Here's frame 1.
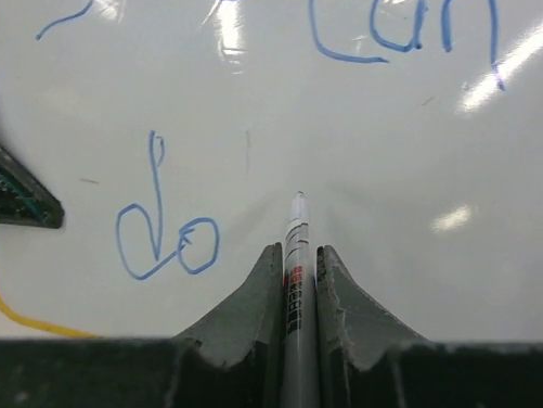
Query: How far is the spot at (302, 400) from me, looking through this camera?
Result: The spot at (302, 400) sits about 83 millimetres away.
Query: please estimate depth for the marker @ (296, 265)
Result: About 133 millimetres.
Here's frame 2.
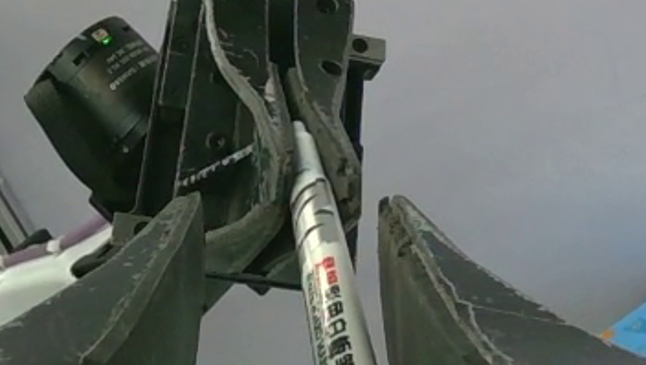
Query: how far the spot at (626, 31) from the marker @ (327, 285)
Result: Best guess: 633 millimetres.
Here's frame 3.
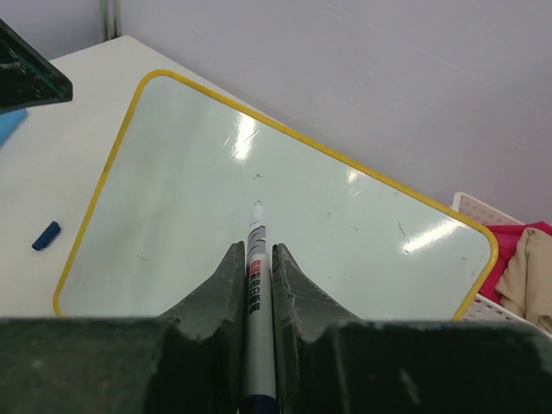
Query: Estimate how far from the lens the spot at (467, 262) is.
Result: Around 314 millimetres.
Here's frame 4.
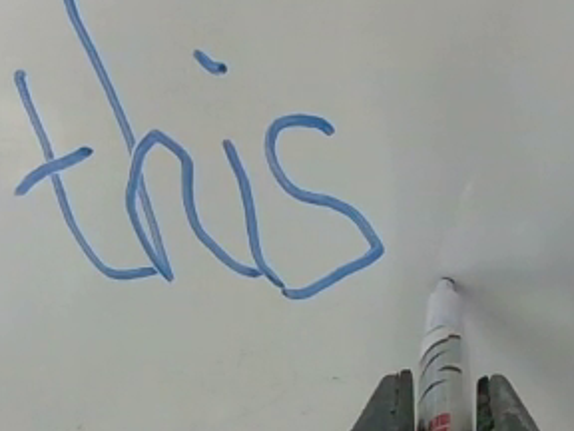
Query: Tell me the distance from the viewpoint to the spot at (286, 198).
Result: Looks like 213 millimetres.
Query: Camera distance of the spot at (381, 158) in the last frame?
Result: Roughly 202 millimetres from the viewpoint.
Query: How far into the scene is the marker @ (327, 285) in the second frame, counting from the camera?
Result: Maybe 145 millimetres.
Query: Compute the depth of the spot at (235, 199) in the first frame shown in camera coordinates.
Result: It's roughly 257 millimetres from the lens.
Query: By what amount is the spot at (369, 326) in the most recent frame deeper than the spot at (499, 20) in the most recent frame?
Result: About 39 millimetres.
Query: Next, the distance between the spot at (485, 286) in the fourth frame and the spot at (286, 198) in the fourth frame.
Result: roughly 53 millimetres
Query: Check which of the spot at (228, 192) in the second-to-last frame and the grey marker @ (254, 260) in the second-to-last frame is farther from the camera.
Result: The spot at (228, 192) in the second-to-last frame is farther.
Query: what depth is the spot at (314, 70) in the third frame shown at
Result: The camera is 688 millimetres from the spot at (314, 70) in the third frame shown.
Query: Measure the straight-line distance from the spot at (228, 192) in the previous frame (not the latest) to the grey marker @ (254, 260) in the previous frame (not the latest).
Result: approx 203 millimetres
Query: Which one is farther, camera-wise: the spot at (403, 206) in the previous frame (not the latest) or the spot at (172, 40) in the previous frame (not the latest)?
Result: The spot at (172, 40) in the previous frame (not the latest) lies farther out.
